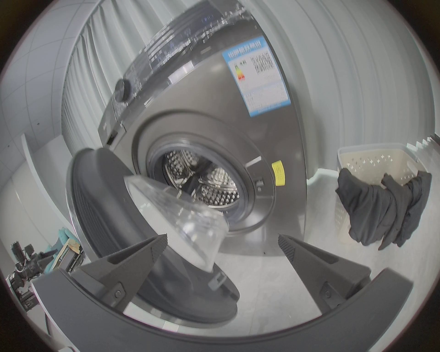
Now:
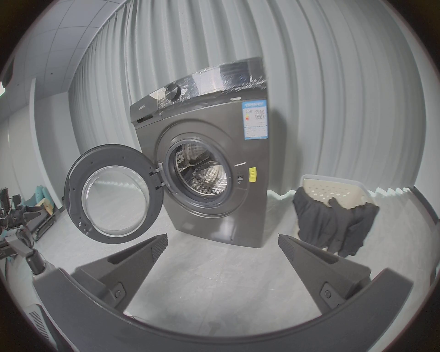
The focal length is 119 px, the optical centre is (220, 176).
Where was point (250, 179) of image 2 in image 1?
[277, 182]
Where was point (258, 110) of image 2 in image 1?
[256, 57]
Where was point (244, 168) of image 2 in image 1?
[263, 166]
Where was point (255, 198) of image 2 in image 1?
[289, 206]
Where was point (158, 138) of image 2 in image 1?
[134, 157]
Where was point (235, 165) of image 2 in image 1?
[246, 166]
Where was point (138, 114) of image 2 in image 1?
[105, 136]
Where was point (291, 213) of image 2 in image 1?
[327, 200]
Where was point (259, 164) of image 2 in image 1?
[287, 154]
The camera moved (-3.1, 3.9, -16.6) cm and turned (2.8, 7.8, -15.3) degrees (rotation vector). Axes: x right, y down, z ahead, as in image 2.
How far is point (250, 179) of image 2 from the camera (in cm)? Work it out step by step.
In image 1: (277, 182)
Lens distortion: small
Corrected for the turn = (277, 182) rotated by (-2.8, -7.8, 15.3) degrees = (255, 199)
Parallax in y = 199 − 179 = 20 px
Pixels from centre = 199 − 176 = 23 px
Depth = (focal length × move down − pixels from centre × move ahead) ÷ parallax = (119 × 3.9 − 23 × (-16.6)) ÷ 20 = (464.1 − (-381.8)) ÷ 20 = 845.9 ÷ 20 = 42.3 cm
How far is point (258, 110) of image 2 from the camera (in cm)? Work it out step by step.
In image 1: (256, 57)
Lens distortion: too large to triangulate
Estimated depth ≈ 30.5 cm
